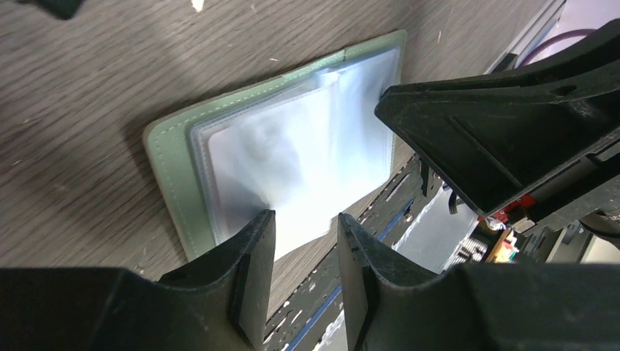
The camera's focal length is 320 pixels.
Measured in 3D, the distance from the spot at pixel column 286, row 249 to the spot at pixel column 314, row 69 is 10 centimetres.
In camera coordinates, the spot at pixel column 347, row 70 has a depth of 15 centimetres.
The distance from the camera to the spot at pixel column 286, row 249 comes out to 18 centimetres.
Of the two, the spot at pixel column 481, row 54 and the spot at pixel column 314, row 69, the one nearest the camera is the spot at pixel column 314, row 69.
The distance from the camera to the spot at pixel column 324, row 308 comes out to 28 centimetres.
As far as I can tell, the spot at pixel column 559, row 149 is 14 centimetres from the camera.
